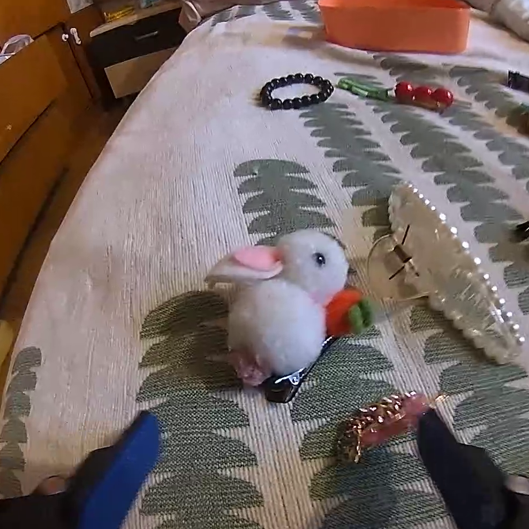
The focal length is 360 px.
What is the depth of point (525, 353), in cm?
13.7
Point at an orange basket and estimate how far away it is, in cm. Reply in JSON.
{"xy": [411, 23], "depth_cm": 29.4}
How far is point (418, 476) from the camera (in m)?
0.113
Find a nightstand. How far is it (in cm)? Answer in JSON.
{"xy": [132, 46], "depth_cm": 103.6}
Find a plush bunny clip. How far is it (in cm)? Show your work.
Location: (293, 301)
Endpoints: (271, 246), (309, 365)
Apparent span = sqrt((309 - 271)^2 + (365 - 246)^2) = 125 px
Real span: about 4.5 cm
Distance = focal length * real span / apparent span = 360 * 4.5 / 125 = 13.0 cm
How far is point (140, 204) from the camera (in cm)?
21.2
